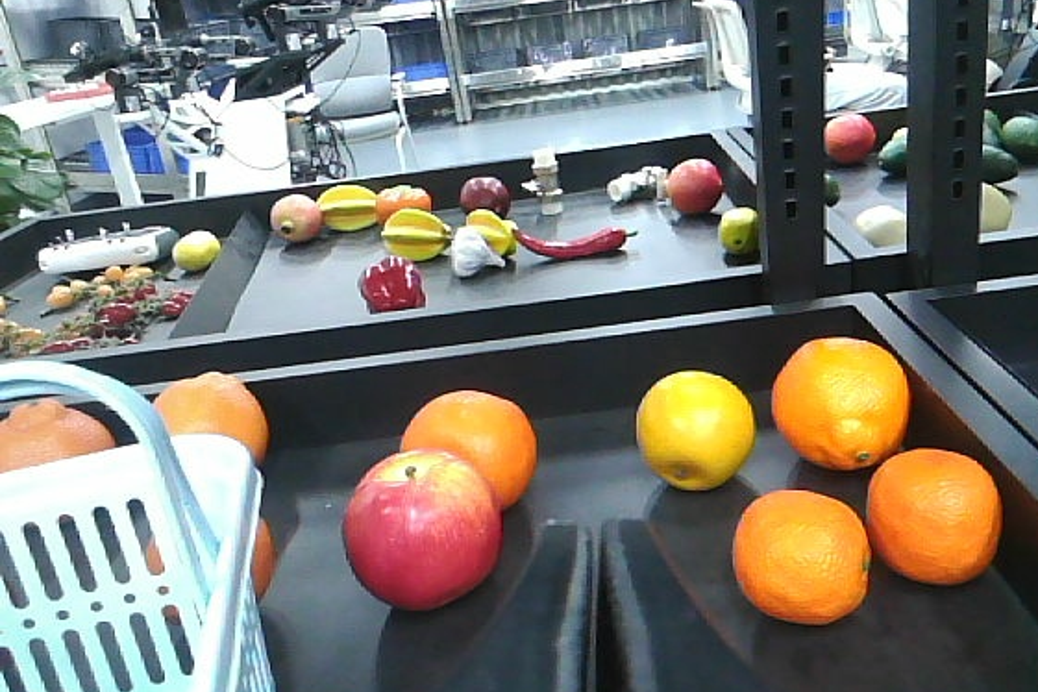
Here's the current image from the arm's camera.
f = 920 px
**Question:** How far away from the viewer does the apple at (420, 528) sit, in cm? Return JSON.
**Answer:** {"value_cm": 52.9}

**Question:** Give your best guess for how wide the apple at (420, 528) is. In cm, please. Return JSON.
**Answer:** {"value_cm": 9.1}

